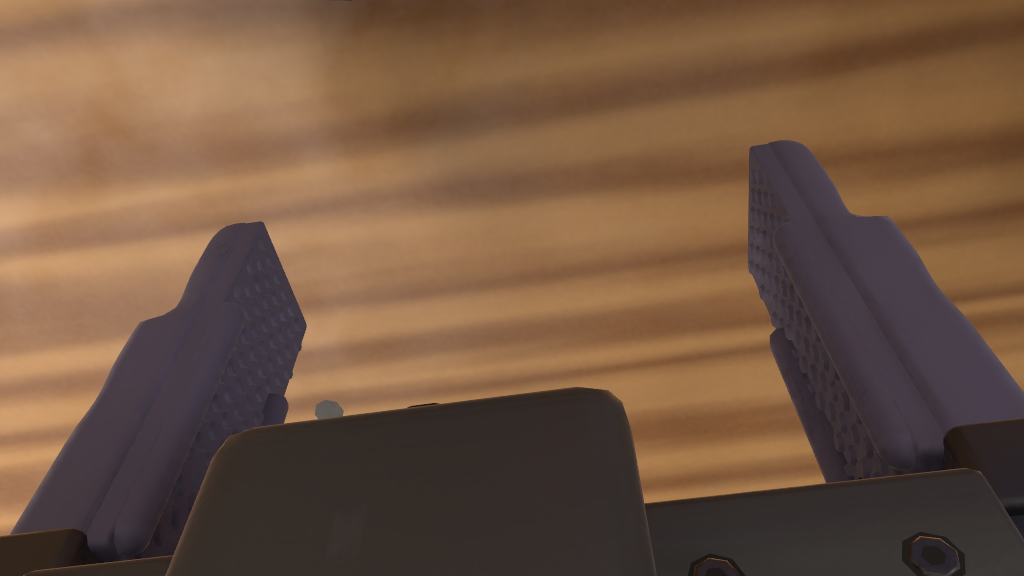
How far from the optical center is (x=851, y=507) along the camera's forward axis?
6.9 centimetres

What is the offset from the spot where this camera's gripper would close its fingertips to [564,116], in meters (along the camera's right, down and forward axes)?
(0.013, -0.032, 0.029)

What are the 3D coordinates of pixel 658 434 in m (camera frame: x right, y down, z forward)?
(0.047, 0.047, 0.249)

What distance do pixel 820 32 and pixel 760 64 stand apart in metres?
0.01

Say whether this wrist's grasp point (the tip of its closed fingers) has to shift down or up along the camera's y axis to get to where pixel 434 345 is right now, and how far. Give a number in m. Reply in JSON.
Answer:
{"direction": "down", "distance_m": 0.026}

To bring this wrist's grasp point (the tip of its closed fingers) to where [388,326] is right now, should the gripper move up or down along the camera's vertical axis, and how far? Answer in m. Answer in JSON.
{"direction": "down", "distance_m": 0.020}

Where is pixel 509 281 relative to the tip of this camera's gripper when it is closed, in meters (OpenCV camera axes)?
(0.000, 0.008, 0.056)

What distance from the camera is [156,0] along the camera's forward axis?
0.17 m

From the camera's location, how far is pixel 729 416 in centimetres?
24.6

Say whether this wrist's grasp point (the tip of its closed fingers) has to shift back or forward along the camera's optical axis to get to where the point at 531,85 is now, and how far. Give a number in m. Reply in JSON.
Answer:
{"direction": "forward", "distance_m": 0.024}

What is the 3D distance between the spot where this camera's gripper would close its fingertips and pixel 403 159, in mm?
49

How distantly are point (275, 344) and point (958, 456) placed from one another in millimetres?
116

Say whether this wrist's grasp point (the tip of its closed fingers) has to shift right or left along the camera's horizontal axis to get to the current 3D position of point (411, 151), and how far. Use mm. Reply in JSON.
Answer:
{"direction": "left", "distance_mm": 24}

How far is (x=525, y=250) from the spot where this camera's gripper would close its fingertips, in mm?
50

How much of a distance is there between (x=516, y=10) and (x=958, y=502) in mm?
138

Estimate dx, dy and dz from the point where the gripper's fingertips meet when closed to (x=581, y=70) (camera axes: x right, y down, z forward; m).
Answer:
(0.017, -0.041, 0.023)

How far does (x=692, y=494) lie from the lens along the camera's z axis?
266mm

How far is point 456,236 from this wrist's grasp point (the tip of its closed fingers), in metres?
0.05

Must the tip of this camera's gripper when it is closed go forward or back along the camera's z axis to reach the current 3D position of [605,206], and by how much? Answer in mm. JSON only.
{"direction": "forward", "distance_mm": 43}

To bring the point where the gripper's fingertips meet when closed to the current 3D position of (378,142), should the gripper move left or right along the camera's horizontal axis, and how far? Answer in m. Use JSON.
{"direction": "left", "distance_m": 0.032}
